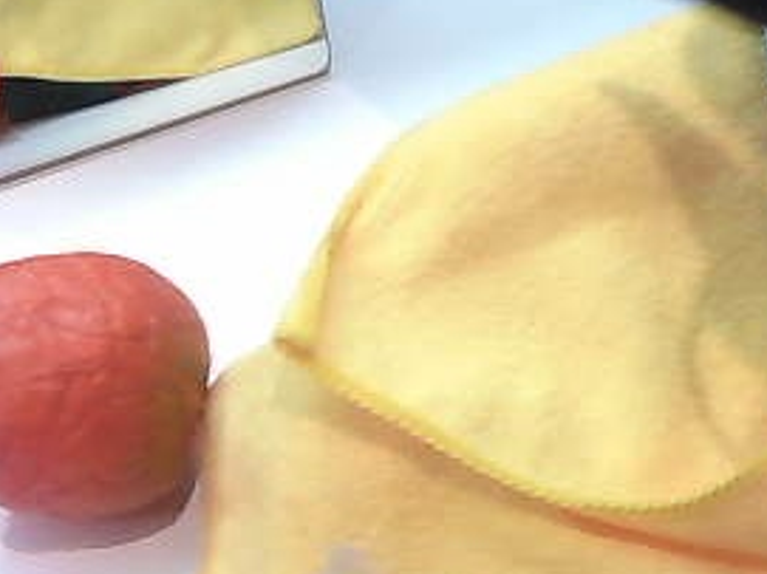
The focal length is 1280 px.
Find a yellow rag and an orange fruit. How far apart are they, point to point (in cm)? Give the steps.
Yellow rag: at (564, 383), depth: about 31.2 cm
Orange fruit: at (75, 369), depth: about 31.6 cm
Offset across the image: about 12.0 cm
Depth offset = 31.6 - 31.2 = 0.4 cm
Distance = sqrt(offset across the image^2 + depth offset^2) = sqrt(12.0^2 + 0.4^2) = 12.0 cm
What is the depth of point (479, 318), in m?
0.32
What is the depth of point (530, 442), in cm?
29.8
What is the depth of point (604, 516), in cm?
29.0
